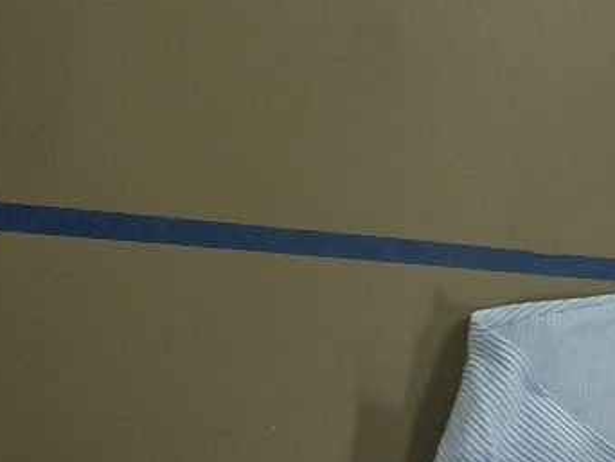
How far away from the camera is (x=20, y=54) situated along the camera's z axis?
295 millimetres

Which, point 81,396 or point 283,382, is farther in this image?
point 283,382

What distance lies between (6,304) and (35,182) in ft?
0.14

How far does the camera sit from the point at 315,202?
1.069 feet

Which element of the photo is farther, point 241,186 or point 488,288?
point 488,288

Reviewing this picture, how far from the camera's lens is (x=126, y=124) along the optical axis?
12.01 inches

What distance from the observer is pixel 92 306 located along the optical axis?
0.991 feet

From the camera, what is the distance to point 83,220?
11.85 inches

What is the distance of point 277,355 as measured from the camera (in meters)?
0.32

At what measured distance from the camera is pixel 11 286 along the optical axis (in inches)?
11.60

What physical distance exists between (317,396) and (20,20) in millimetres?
175

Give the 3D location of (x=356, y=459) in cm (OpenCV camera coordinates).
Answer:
(1.9, 8.8, 32.9)

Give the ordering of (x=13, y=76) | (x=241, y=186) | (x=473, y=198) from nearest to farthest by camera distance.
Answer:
(x=13, y=76) → (x=241, y=186) → (x=473, y=198)

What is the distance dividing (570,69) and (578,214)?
0.209 feet

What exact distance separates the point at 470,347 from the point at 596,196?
3.47 inches

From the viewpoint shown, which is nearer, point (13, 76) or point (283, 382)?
point (13, 76)

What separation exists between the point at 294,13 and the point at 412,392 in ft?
0.52

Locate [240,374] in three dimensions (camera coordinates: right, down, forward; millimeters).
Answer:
(-25, 53, 317)

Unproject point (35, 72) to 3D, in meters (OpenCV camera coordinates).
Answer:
(-0.096, -0.056, 0.296)

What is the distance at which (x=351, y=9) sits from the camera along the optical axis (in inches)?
13.03

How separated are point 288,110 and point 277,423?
0.389 feet

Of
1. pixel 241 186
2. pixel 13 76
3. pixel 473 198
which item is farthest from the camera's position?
pixel 473 198

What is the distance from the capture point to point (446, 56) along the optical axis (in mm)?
342
